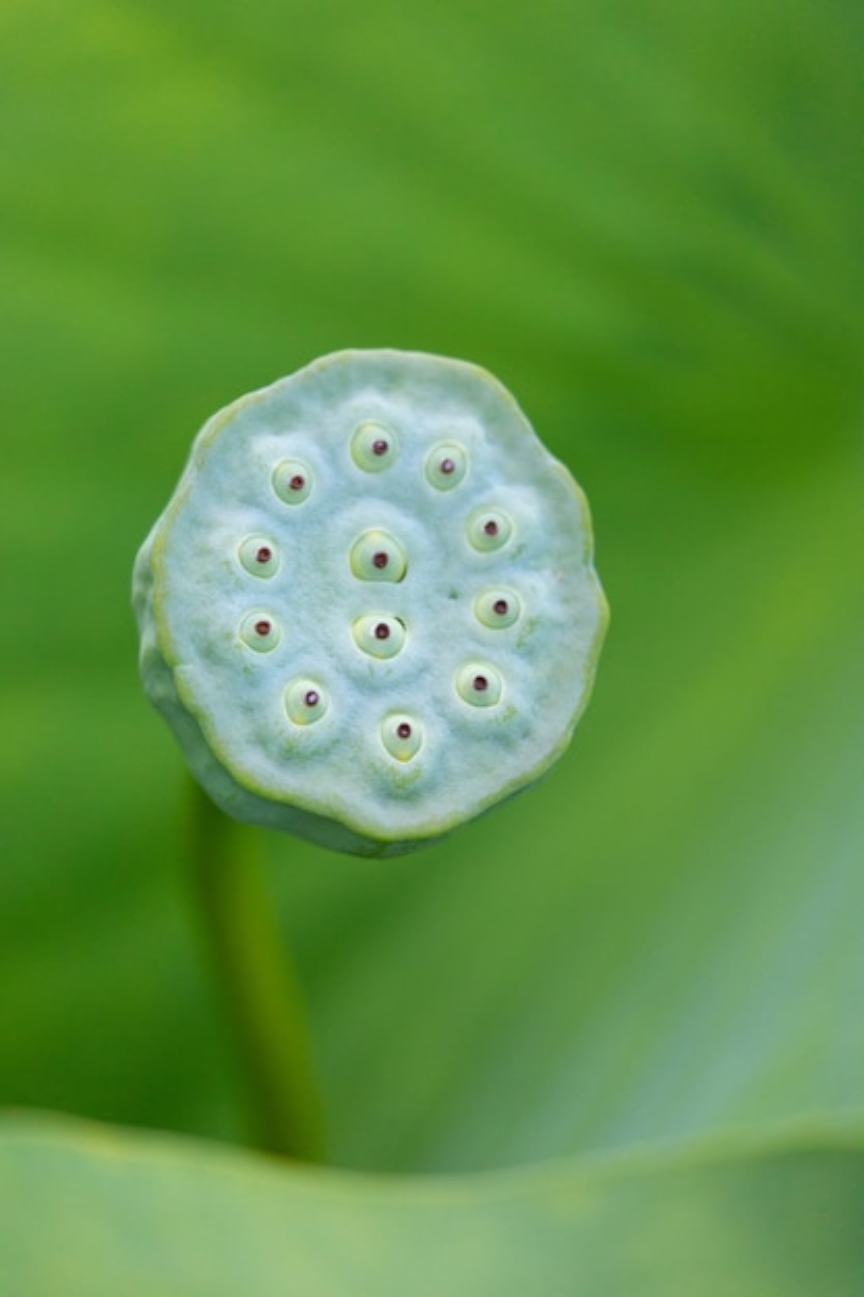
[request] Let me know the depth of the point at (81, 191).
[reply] 22.0in.
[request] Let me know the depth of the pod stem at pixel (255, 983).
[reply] 19.2in.
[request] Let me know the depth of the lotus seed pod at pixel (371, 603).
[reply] 16.6in.
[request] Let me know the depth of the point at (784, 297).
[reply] 23.6in.
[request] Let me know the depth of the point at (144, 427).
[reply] 22.2in.
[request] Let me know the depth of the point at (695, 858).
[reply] 22.7in.
